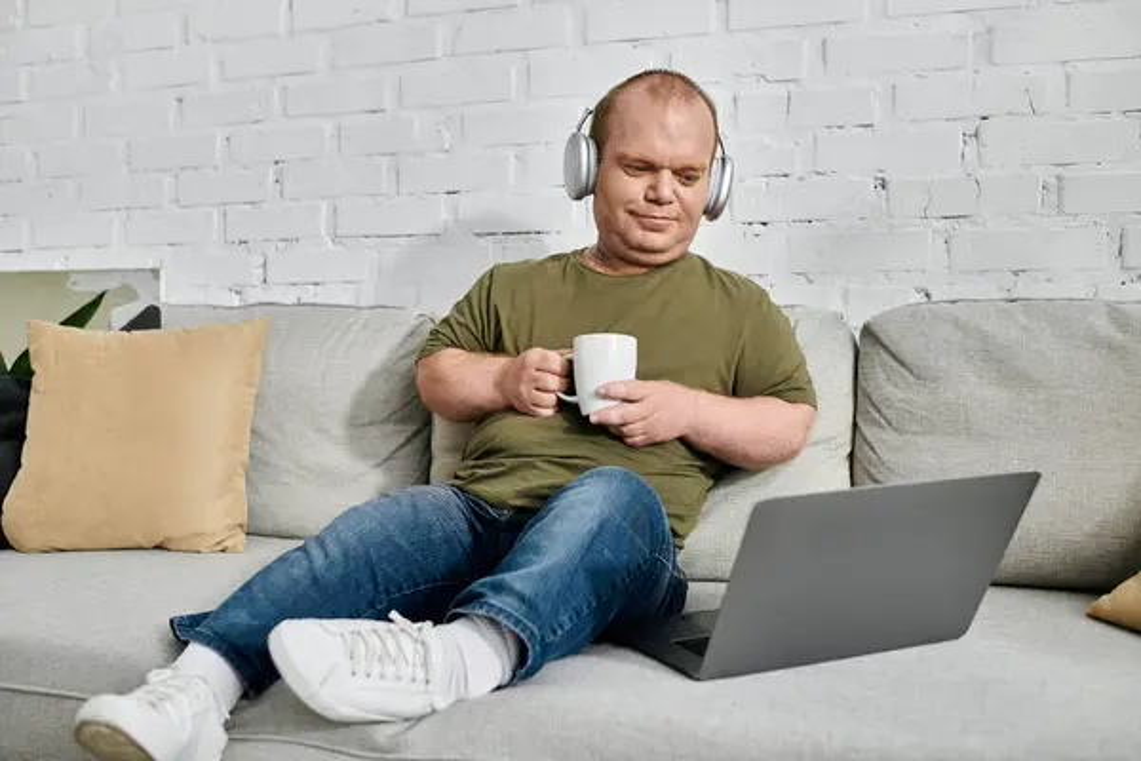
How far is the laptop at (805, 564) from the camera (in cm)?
108.0
